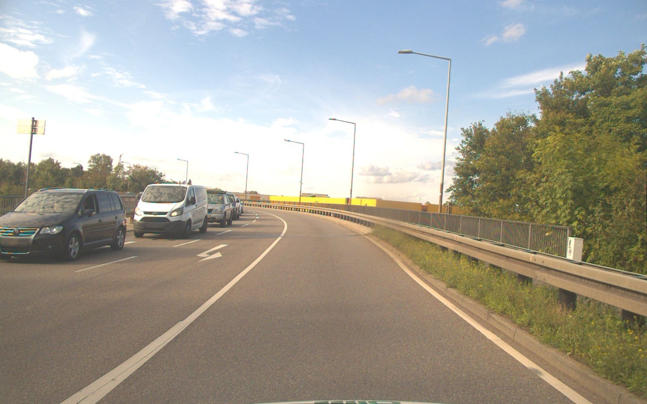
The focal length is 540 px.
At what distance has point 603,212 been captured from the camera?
1359cm

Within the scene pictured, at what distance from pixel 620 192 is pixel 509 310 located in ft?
21.6

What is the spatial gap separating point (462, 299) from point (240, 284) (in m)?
3.89

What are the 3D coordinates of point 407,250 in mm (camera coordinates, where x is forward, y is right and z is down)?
(13526, 1949, 1242)

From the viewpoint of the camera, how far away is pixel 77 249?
12555mm

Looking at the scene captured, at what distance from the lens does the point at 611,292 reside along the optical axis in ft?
17.2

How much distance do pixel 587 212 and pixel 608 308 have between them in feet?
26.2

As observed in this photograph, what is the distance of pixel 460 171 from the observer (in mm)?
26652

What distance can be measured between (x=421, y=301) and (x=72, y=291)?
5.59 metres

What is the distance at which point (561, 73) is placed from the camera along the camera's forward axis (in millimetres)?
24166

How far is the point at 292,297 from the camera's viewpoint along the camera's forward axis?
8.46 metres

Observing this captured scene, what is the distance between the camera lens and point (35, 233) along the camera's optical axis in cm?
1186

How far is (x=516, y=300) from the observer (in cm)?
677

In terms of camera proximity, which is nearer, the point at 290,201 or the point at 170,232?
the point at 170,232

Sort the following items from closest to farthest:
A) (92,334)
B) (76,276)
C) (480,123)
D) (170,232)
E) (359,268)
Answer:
(92,334), (76,276), (359,268), (170,232), (480,123)

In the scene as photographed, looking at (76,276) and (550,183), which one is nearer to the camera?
(76,276)

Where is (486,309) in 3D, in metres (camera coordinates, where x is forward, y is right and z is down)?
(7.22, 2.09, 1.41)

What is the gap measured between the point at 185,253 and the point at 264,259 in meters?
2.46

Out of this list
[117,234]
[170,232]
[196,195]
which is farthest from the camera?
[196,195]

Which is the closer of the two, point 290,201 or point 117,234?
point 117,234

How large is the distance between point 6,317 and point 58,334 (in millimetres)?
1225

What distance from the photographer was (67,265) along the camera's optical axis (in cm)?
1179

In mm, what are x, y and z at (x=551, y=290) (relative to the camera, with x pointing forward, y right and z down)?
(7421, 3042, 1193)
